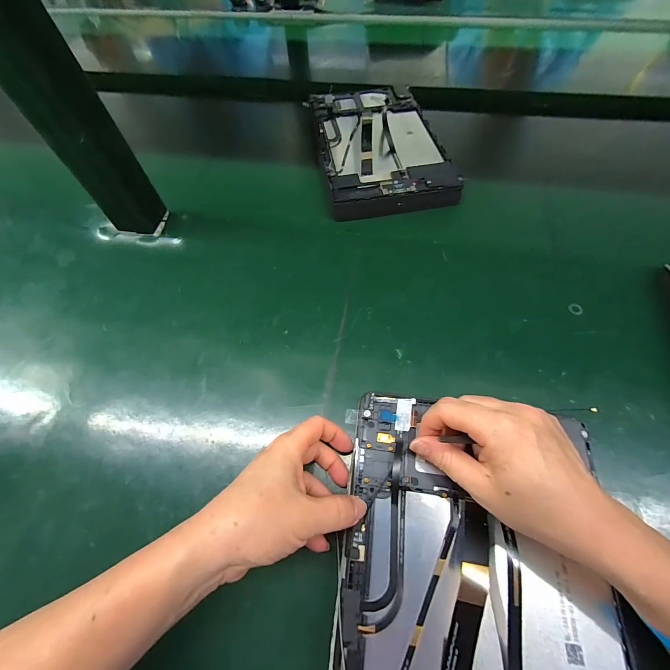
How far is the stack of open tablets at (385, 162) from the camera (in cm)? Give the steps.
Edges: (329, 199), (463, 179)
Actual span: about 17.3 cm
Span in pixels = sqrt((463 - 329)^2 + (199 - 179)^2) = 135 px
Focal length: about 300 px
Distance from the camera = focal length * actual span / span in pixels = 300 * 17.3 / 135 = 38.4 cm
